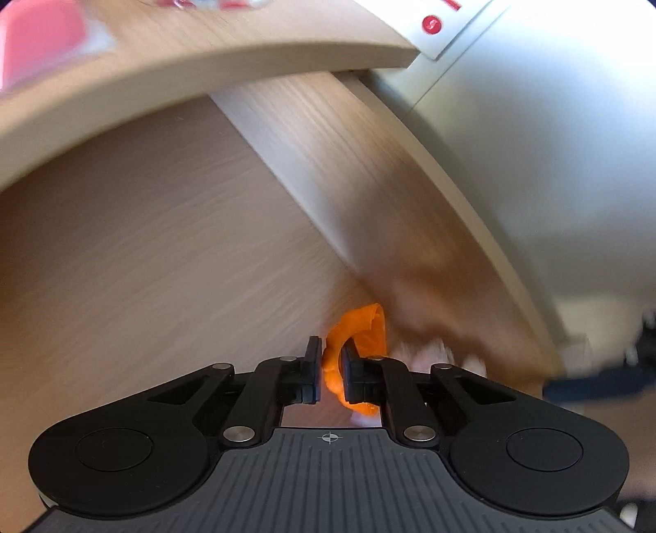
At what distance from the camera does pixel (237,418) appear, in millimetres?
64 mm
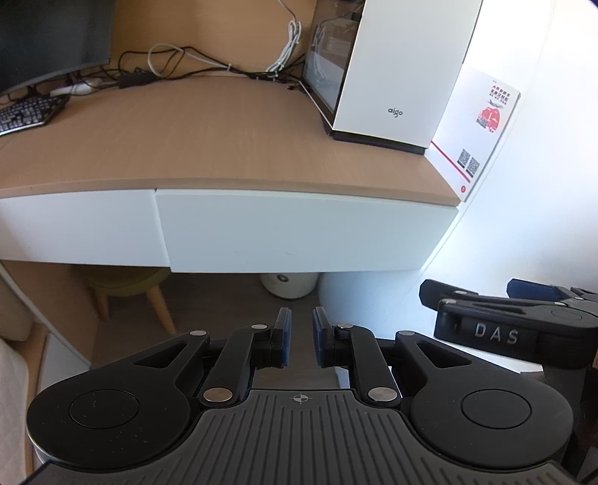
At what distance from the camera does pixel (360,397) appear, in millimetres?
59 mm
